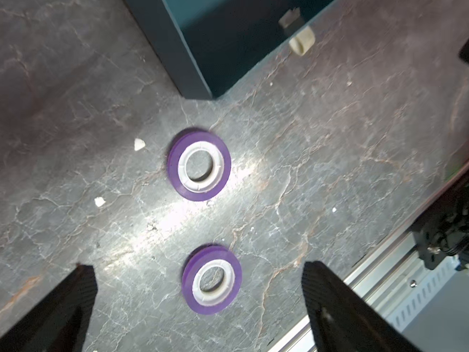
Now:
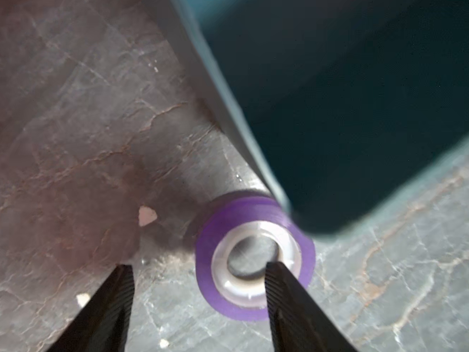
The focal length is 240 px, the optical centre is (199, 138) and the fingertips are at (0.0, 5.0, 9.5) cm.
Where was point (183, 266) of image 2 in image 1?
[161, 174]
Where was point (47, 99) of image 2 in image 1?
[81, 74]
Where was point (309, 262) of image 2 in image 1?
[228, 164]
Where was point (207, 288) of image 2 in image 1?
[176, 183]
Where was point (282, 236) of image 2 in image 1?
[213, 150]
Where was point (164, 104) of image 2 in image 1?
[149, 79]
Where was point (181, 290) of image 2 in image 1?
[160, 190]
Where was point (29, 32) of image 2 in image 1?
[73, 36]
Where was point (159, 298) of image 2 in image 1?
[146, 197]
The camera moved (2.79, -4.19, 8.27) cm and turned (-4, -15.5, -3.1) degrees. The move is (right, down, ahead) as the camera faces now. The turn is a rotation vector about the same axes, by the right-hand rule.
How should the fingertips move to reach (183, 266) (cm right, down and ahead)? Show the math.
In image 1: (161, 174)
Lens distortion: small
With the camera's turn undone = (161, 174) rotated by (4, 15.5, 3.1) degrees = (225, 156)
Shift in y = 156 - 266 = -110 px
Pixels from centre = 156 - 138 = 18 px
Depth = (focal length * move down - pixels from centre * move ahead) / shift = (240 * (-4.19) - 18 * 8.27) / (-110) = (-1005.6 - 148.86) / (-110) = -1154.46 / (-110) = 10.5 cm
Right of the camera ~ -0.7 cm
Down from the camera ~ 5.3 cm
Offset = (right, down, depth) - fingertips = (-0.7, 5.3, 10.5) - (0.0, 5.0, 9.5) = (-0.7, 0.3, 1.0) cm
Would the fingertips close on that exact spot? maybe
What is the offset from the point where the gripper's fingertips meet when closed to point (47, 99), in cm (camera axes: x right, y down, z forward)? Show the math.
In image 1: (81, 74)
Lens distortion: small
With the camera's turn undone = (81, 74) rotated by (4, 15.5, 3.1) degrees = (156, 58)
Shift in x = 156 - 47 = 109 px
Pixels from centre = 156 - 199 = -43 px
Depth = (focal length * move right - pixels from centre * move ahead) / shift = (240 * 2.79 - (-43) * 8.27) / 109 = (669.6 - (-355.61)) / 109 = 1025.21 / 109 = 9.4 cm
Right of the camera = (x - centre x) * depth / focal length = (47 - 199) * 9.4 / 240 = -6.0 cm
Down from the camera = (y - centre y) * depth / focal length = (99 - 138) * 9.4 / 240 = -1.5 cm
Offset = (right, down, depth) - fingertips = (-6.0, -1.5, 9.4) - (0.0, 5.0, 9.5) = (-6.0, -6.5, -0.1) cm
Would the fingertips close on that exact spot? no
